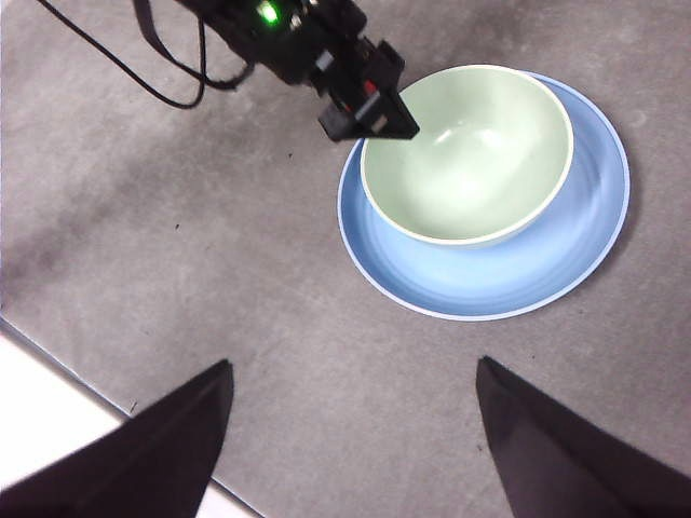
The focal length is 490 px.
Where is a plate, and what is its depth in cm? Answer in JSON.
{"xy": [582, 237], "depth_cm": 33.0}
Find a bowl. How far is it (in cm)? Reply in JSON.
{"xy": [463, 150], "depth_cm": 38.7}
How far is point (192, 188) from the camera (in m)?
0.46
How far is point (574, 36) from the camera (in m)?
0.40
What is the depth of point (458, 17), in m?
0.44
